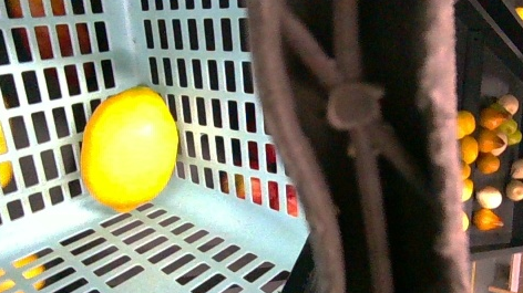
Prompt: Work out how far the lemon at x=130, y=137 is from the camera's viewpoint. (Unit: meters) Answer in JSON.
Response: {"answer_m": 0.296}

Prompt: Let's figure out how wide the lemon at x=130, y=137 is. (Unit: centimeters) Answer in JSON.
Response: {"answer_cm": 6.9}

